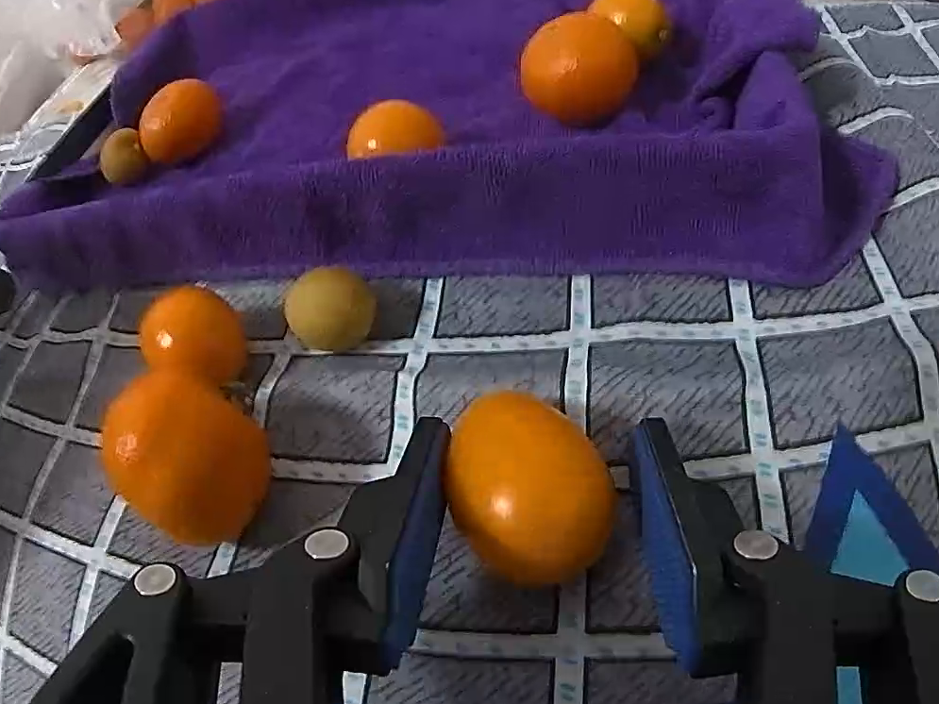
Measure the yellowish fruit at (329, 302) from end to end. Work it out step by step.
Actual span ≈ 2.2 cm
Edges: (329, 267), (329, 352)
Span in pixels = 352 − 267 = 85 px
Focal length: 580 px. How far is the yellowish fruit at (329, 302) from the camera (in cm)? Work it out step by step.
Depth = focal length × actual span / span in pixels = 580 × 2.2 / 85 = 15.0 cm
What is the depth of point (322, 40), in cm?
28.6
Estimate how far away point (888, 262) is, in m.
0.143
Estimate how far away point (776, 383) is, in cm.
12.7
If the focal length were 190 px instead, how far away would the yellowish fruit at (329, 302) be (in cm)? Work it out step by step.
Depth = focal length × actual span / span in pixels = 190 × 2.2 / 85 = 4.9 cm
